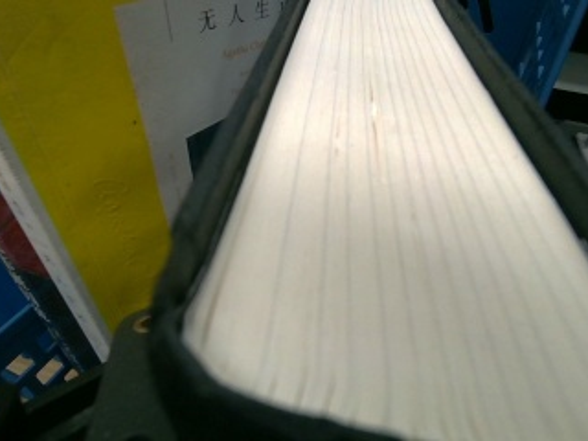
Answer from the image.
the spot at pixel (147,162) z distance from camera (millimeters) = 138
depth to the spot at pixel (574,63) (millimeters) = 1606
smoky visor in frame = NO
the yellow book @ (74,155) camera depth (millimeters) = 117
